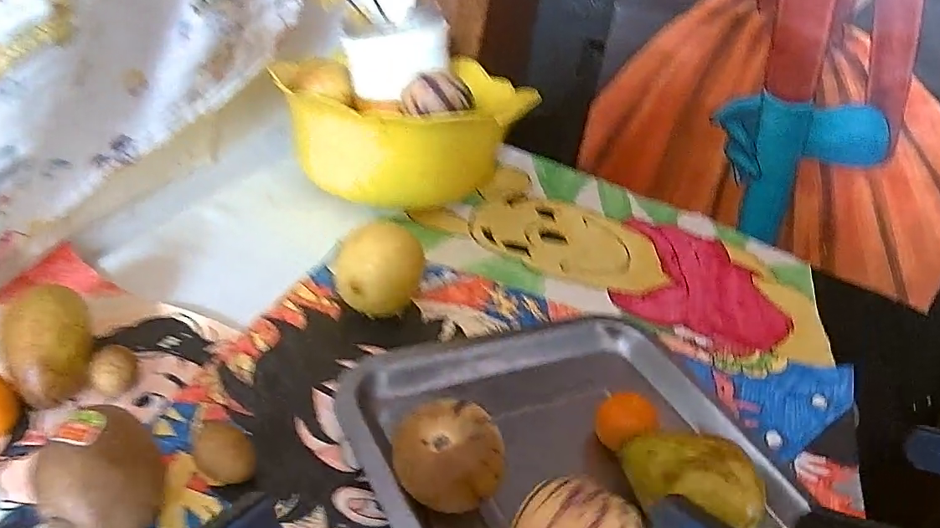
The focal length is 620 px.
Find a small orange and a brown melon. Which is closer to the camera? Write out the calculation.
Small orange: at (626, 420), depth ≈ 30.2 cm
Brown melon: at (450, 456), depth ≈ 25.2 cm
Comparison: 25.2 < 30.2
Answer: brown melon
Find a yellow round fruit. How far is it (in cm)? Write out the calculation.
Pixel: (379, 269)
Endpoints: (349, 307), (408, 230)
Span in pixels = √((408 - 349)² + (307 - 230)²) = 97 px
Physical span ≈ 5.8 cm
Depth = focal length · physical span / span in pixels = 620 · 5.8 / 97 = 37.1 cm
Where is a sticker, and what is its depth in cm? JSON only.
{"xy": [82, 428], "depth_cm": 20.6}
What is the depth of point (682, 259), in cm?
51.5
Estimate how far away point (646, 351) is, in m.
0.371
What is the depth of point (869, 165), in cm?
68.4
